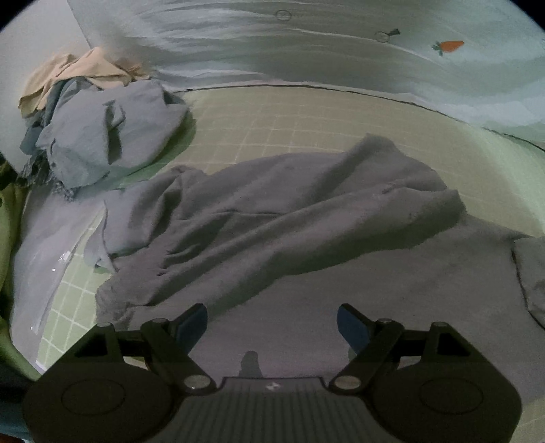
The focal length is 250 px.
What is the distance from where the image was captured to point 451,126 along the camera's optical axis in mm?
385

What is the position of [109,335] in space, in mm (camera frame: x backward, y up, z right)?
(-77, -34, -61)

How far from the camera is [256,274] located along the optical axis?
226 mm

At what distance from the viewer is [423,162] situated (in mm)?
328

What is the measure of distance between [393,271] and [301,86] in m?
0.446

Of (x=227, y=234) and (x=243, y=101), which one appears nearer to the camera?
(x=227, y=234)

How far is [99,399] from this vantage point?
4.3cm

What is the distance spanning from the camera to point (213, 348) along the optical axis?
0.214 m

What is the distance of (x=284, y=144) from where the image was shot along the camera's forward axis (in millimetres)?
361

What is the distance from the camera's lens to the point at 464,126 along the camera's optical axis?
38.7cm

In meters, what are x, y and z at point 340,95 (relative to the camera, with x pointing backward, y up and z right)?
(-0.440, 0.306, 0.140)

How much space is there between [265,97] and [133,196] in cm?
32.1

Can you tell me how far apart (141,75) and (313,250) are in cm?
65.2

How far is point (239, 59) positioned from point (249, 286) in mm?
484

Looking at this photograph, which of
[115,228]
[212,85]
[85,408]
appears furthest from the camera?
[212,85]

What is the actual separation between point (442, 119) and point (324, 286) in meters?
0.470

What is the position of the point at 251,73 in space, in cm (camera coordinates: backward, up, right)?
(-46.4, 37.9, -4.5)

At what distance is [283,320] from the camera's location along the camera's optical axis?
221 millimetres

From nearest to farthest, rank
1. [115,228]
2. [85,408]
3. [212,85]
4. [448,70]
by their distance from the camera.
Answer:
1. [85,408]
2. [115,228]
3. [448,70]
4. [212,85]

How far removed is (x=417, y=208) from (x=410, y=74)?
1.242ft

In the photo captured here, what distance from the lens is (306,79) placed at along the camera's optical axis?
45.6 cm

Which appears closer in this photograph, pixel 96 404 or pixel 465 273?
pixel 96 404

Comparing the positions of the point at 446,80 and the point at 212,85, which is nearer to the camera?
the point at 446,80
